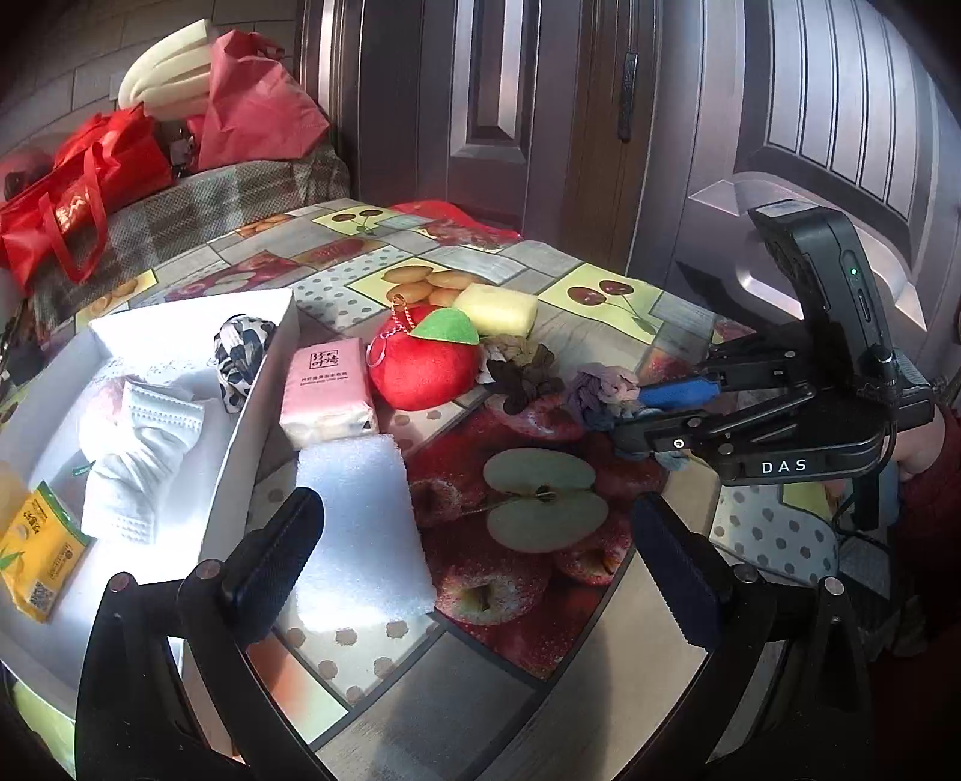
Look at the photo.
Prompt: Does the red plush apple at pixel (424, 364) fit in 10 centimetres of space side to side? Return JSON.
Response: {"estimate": true}

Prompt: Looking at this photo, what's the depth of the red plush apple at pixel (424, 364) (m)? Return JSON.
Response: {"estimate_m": 0.191}

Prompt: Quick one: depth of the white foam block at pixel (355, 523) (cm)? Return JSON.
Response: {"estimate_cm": 13.8}

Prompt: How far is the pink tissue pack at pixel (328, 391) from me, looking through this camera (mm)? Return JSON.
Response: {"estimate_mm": 186}

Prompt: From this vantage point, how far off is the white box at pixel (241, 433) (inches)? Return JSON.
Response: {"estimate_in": 5.7}

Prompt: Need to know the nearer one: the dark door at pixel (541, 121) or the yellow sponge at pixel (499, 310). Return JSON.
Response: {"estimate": "yellow sponge"}

